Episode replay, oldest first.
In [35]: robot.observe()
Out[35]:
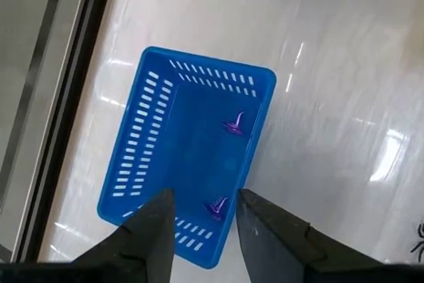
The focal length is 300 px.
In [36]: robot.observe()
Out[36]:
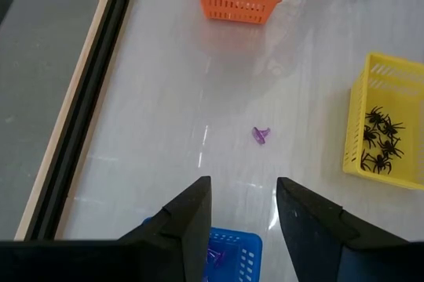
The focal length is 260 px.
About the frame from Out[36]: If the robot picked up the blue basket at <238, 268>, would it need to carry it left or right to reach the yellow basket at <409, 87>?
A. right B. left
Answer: A. right
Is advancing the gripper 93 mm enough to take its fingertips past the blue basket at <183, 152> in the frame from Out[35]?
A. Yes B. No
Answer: B. No
